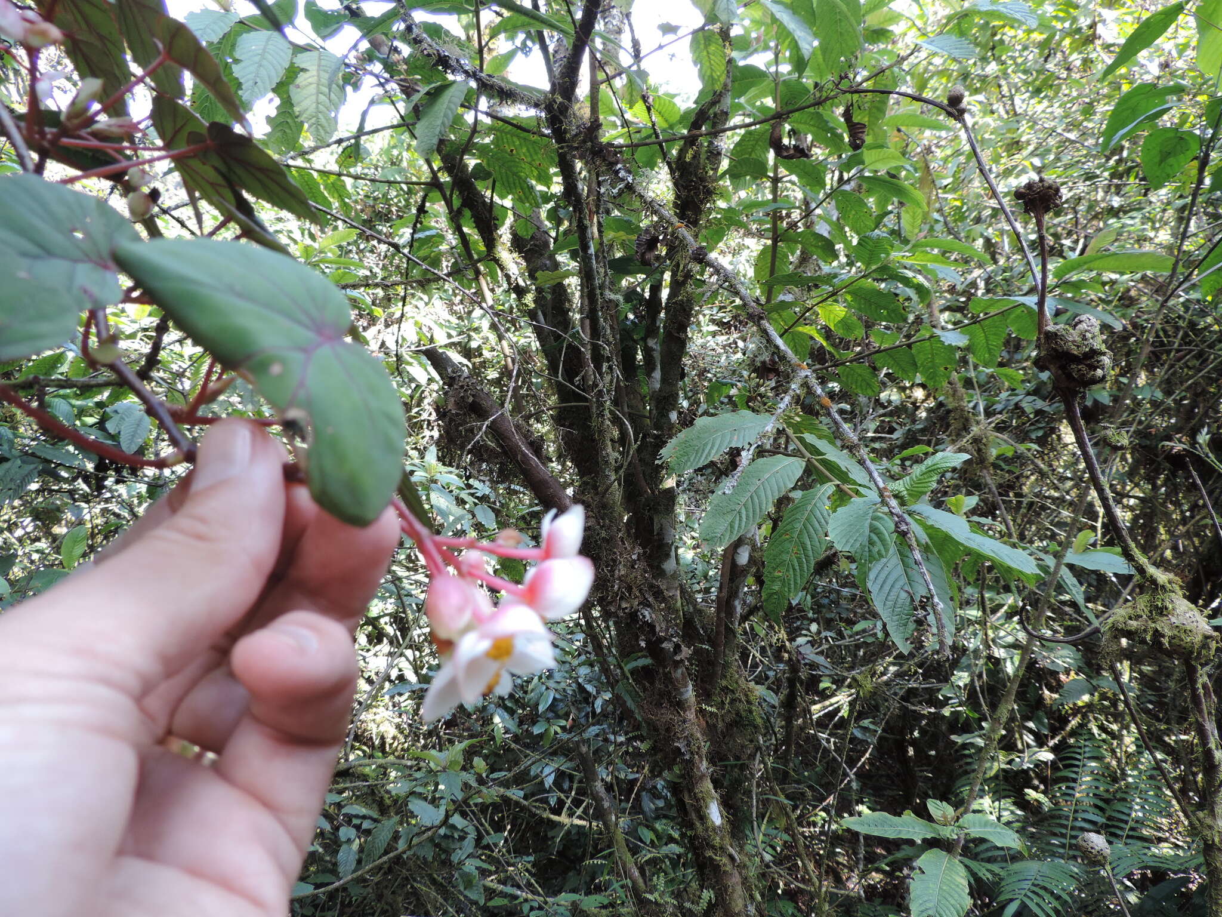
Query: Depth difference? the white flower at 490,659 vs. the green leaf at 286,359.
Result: Roughly 5.1 centimeters.
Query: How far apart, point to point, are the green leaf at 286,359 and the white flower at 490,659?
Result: It comes to 9.0 centimeters.
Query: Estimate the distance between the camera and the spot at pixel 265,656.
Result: Somewhere near 18.4 centimeters.
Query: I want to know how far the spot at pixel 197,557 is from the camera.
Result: It's about 18.6 centimeters away.
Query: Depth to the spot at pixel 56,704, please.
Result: The spot at pixel 56,704 sits about 17.1 centimeters away.
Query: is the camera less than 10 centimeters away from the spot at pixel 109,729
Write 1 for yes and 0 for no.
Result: 0
